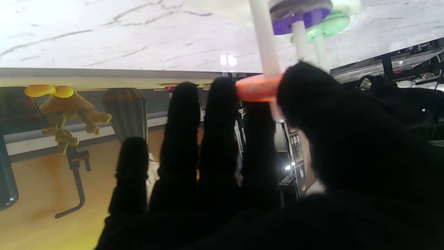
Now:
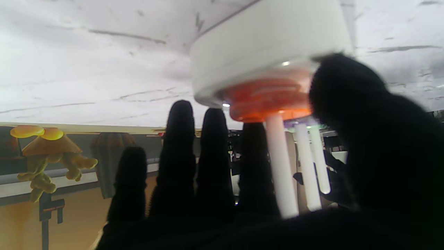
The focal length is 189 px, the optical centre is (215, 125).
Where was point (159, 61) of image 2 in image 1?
out of view
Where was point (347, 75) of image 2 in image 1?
on the gripper
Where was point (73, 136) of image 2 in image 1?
[84, 93]
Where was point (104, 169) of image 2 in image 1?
[119, 124]
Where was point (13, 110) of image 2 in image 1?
[16, 47]
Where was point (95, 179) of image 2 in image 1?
[113, 132]
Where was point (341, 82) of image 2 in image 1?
on the gripper
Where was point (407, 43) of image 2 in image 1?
out of view
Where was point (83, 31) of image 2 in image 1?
out of view
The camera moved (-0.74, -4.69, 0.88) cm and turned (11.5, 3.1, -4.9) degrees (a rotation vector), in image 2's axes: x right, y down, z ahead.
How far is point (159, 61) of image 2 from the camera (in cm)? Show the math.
Match in image 1: out of view, so can't triangulate
Depth by eye ≈ 13.0 cm
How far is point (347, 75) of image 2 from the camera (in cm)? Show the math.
Match in image 1: it moves with the camera, so can't triangulate
Depth by eye ≈ 6.7 cm
